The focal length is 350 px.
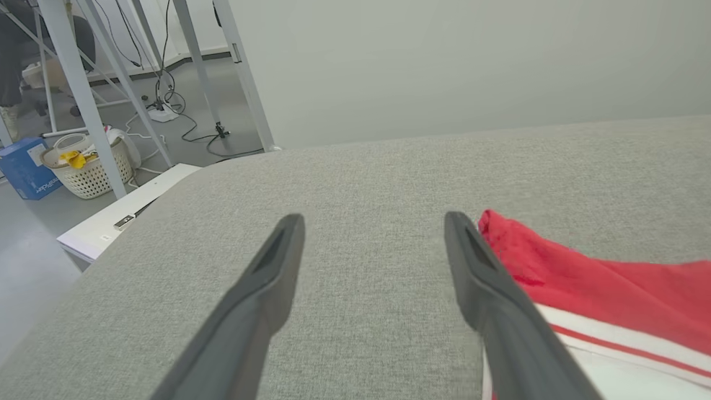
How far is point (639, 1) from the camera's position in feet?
1.486

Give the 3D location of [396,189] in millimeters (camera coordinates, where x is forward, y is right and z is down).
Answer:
(307, 36, -9)

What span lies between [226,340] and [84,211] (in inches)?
52.05

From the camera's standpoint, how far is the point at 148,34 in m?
1.948

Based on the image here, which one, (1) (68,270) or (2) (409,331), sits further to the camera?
(1) (68,270)

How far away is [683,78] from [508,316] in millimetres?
652

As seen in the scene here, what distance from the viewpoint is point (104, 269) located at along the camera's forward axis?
306 mm

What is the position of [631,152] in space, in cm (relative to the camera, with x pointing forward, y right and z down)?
(30.1, 24.3, -4.2)

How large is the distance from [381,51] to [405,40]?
0.041m

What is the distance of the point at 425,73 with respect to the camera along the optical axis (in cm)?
56.4

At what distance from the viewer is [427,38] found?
1.752 ft

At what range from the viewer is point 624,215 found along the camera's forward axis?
0.237 meters

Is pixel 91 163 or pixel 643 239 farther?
pixel 91 163

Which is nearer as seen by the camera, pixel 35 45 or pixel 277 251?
pixel 277 251

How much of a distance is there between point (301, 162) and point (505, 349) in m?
0.346

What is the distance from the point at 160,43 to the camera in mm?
2215

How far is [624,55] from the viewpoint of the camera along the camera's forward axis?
494mm

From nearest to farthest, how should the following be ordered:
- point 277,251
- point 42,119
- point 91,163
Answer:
point 277,251
point 91,163
point 42,119

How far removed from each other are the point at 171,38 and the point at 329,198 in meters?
2.613

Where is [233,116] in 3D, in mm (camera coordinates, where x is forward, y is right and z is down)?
(1561, -540, -373)

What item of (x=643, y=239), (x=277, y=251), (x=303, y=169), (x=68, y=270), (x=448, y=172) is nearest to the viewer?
(x=277, y=251)

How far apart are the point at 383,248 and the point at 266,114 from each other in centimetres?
49.5

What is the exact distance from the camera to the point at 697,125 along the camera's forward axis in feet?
1.089
